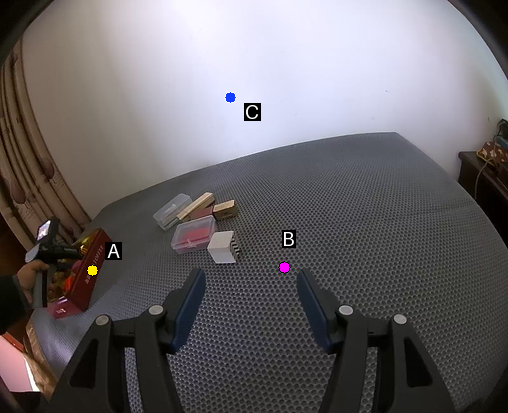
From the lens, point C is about 45.8cm away.
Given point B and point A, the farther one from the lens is point A.
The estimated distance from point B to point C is 45.9cm.
